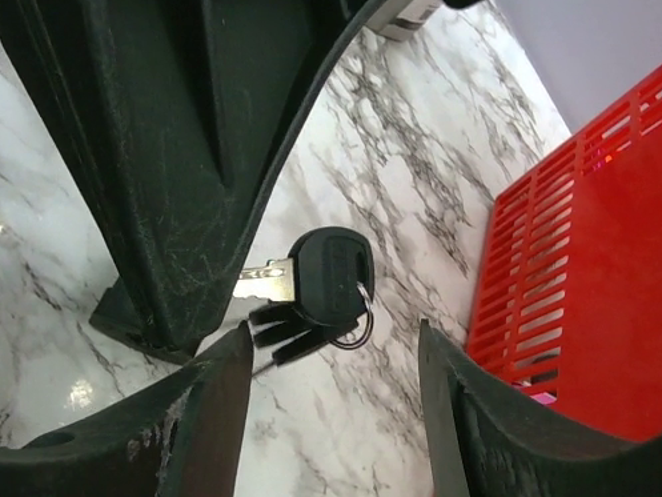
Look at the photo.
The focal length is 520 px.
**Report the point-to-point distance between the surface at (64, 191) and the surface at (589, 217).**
approximately 336 millimeters

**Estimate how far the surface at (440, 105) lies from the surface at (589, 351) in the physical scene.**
approximately 322 millimeters

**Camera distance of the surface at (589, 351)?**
approximately 290 millimeters

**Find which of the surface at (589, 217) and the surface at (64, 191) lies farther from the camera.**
the surface at (589, 217)

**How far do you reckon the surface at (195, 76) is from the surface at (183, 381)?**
approximately 61 millimeters

